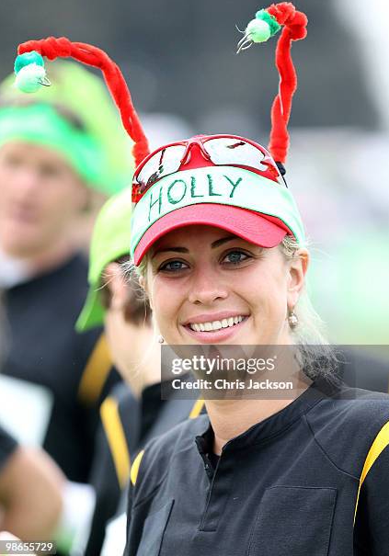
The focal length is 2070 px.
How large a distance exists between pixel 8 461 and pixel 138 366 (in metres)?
0.93

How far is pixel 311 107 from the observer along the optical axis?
26.1 m

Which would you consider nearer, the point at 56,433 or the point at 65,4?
the point at 56,433

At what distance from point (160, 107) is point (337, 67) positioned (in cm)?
327

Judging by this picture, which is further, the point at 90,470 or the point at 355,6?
the point at 355,6

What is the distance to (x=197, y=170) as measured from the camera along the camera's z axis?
13.0ft

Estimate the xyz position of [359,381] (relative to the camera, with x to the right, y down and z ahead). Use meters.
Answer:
(0.42, 0.27, 5.35)

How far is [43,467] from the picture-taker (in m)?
7.29

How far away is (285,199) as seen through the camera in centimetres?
404

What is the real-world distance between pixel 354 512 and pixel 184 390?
2.23 m

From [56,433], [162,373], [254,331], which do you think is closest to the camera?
[254,331]

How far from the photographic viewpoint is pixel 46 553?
23.1 feet

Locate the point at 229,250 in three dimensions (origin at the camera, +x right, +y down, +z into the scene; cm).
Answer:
(7, -5, 388)

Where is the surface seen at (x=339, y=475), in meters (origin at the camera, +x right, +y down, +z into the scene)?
(0.25, 0.33, 3.51)

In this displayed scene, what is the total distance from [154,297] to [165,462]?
1.56 ft

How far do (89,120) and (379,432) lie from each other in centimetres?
575

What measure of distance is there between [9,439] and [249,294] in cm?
302

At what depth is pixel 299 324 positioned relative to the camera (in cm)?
417

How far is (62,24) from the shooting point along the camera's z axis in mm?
26845

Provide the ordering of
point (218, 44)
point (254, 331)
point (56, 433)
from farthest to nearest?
1. point (218, 44)
2. point (56, 433)
3. point (254, 331)

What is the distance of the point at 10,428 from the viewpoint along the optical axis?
26.1 ft

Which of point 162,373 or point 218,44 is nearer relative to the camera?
point 162,373

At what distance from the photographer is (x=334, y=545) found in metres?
3.39
